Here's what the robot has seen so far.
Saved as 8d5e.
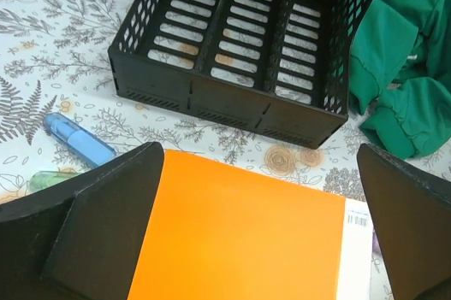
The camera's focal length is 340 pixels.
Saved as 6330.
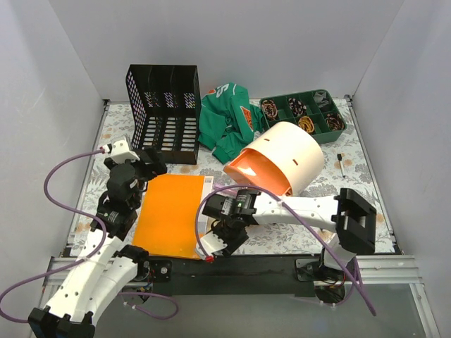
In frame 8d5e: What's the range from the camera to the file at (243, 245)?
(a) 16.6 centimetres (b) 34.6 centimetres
(b)
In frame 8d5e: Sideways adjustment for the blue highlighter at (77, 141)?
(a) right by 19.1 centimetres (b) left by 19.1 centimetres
(b)
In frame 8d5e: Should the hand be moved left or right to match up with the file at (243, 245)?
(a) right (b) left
(b)
